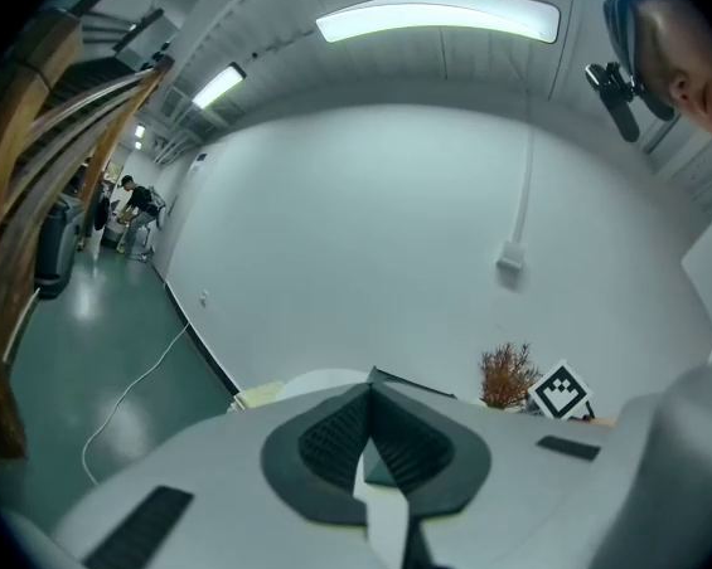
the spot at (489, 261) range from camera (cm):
63
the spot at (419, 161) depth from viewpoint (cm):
82
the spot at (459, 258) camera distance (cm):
68
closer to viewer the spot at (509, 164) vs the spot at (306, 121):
spot at (509, 164)
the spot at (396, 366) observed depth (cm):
69
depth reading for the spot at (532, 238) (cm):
57
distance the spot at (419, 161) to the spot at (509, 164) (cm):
43
